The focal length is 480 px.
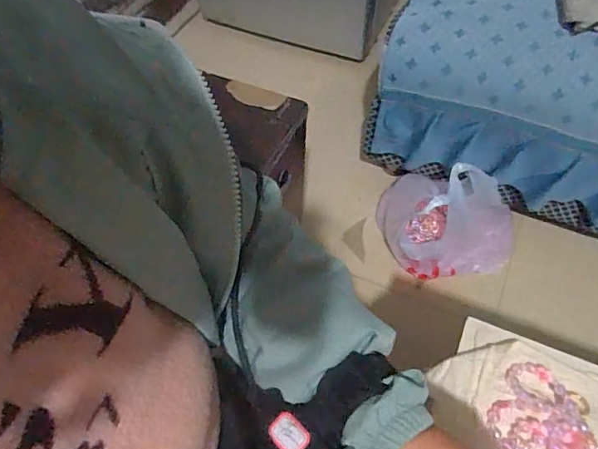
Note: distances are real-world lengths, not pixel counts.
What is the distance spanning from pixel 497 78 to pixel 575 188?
27.5 centimetres

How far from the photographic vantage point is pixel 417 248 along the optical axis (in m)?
0.967

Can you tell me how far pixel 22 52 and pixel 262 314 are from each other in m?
0.213

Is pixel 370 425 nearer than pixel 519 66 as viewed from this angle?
Yes

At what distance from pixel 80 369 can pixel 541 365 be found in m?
0.403

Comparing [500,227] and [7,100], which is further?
[500,227]

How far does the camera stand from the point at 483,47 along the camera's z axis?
0.818m

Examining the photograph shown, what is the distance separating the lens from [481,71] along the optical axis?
2.694 ft

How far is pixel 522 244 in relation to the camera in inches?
43.45

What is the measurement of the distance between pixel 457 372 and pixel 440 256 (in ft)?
2.004

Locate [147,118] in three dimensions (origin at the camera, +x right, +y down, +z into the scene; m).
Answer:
(-0.072, -0.050, 0.233)

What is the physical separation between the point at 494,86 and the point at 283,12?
1633mm

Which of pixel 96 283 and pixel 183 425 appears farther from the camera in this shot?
pixel 183 425

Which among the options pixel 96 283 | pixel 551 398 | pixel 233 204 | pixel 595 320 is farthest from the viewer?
pixel 595 320

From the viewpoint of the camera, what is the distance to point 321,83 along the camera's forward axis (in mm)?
1447

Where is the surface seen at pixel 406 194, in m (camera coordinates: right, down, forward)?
(0.236, -0.066, 1.049)

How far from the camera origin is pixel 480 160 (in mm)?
956

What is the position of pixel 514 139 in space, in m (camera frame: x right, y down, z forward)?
(0.396, -0.156, 0.872)

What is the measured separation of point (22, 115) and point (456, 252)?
0.962m

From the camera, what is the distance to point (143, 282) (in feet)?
0.801

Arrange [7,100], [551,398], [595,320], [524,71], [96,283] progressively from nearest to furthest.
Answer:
[7,100]
[96,283]
[551,398]
[524,71]
[595,320]

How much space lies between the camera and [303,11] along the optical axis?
7.166 ft

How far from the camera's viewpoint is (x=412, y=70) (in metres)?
0.863
